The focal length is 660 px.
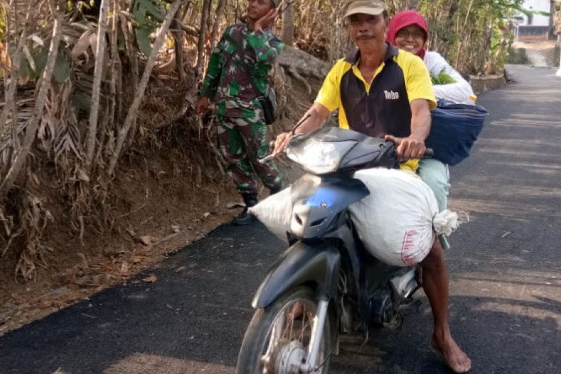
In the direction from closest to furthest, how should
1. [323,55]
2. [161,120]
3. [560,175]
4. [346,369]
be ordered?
[346,369] < [161,120] < [560,175] < [323,55]

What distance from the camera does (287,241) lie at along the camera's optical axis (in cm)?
310

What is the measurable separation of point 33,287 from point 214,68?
2.45 m

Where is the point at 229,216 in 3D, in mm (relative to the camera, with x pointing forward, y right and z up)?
(6048, -466, -270)

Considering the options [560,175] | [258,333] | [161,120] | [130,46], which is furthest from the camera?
[560,175]

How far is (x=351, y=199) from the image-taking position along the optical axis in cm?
282

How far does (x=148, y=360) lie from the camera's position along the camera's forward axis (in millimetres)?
3450

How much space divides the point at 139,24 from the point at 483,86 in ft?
62.2

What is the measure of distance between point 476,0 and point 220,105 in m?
18.1

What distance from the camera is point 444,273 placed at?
334 cm

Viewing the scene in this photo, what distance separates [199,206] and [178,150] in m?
0.57

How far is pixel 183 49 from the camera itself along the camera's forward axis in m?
6.05

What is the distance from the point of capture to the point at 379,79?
11.4 ft

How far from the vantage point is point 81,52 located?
15.5 ft

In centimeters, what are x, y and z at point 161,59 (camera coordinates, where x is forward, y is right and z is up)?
(628, -112, 120)

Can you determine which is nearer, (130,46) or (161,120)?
(130,46)

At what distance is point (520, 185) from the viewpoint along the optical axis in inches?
288

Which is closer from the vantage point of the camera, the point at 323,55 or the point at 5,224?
the point at 5,224

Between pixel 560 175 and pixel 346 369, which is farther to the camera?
pixel 560 175

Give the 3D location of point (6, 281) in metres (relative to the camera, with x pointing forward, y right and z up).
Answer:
(4.22, -1.72, -0.60)

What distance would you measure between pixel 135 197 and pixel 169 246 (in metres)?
0.59

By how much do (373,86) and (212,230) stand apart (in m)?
2.59

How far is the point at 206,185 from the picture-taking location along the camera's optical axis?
6406mm
